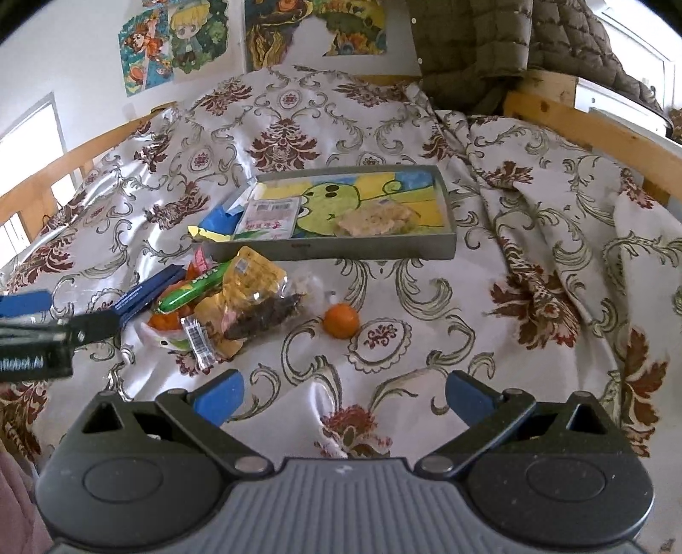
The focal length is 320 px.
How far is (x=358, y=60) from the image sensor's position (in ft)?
3.14

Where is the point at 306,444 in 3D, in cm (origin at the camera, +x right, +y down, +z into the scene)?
(-2.8, 10.6, 20.8)

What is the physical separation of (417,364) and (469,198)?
31.5 cm

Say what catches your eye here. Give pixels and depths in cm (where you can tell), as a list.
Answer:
- dark clear bag [264,318]
- pale snack [377,219]: 41.5 cm

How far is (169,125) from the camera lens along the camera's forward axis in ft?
2.42

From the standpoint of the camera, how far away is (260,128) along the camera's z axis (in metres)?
0.66

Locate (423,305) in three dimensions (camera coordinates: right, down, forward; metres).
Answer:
(0.080, 0.010, 0.318)

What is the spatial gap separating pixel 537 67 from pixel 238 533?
869 millimetres

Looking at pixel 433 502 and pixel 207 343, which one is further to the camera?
pixel 207 343

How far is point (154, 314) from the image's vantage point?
316 mm

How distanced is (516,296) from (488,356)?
9.5cm

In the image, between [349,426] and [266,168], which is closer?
[349,426]

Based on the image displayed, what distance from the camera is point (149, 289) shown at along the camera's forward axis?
1.110 ft

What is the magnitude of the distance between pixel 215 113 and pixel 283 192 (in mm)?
388

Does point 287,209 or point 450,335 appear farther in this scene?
point 287,209

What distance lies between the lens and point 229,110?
68.6cm

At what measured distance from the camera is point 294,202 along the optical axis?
0.53 meters

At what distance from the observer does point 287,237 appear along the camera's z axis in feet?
1.44
